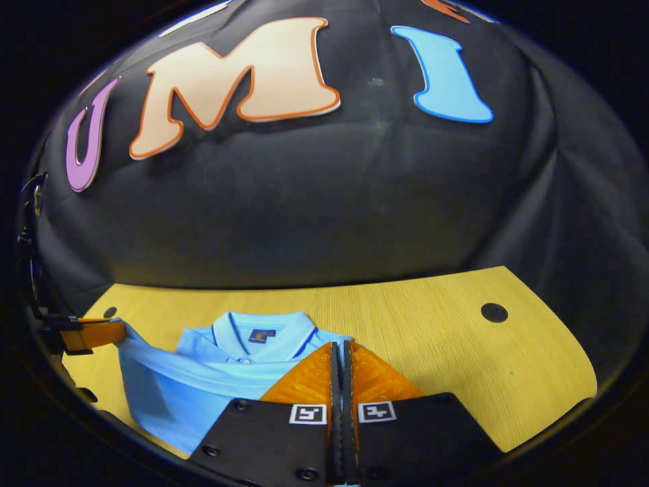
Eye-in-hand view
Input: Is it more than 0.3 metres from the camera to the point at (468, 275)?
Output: yes
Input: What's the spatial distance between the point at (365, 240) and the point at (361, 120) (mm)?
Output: The straight-line distance between the point at (365, 240) and the point at (361, 120) is 217 millimetres.
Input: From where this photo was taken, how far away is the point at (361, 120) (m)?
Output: Measured from the camera, the point at (361, 120) is 0.264 metres away.
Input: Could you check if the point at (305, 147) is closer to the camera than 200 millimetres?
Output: no
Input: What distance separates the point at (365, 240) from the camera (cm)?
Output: From the lens, the point at (365, 240) is about 35.2 centimetres away.
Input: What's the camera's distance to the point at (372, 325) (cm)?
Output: The camera is separated from the point at (372, 325) by 30.0 centimetres.
